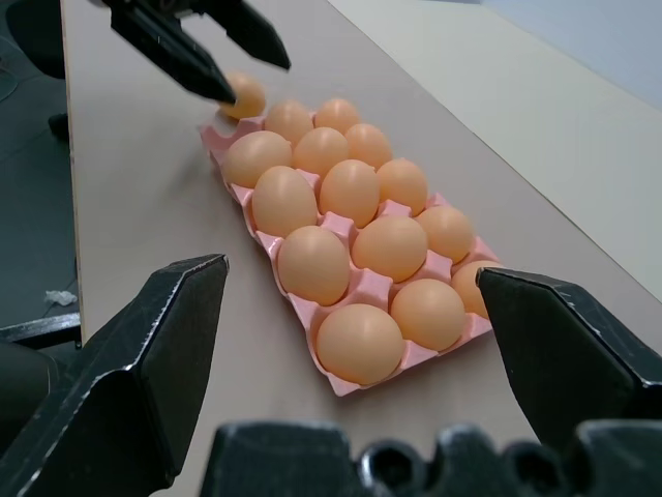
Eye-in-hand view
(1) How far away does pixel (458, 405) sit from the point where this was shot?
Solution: 215 mm
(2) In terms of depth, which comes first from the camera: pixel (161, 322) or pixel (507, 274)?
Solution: pixel (161, 322)
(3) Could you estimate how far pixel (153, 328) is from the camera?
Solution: 62 mm
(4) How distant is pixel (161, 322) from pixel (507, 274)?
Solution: 70 mm
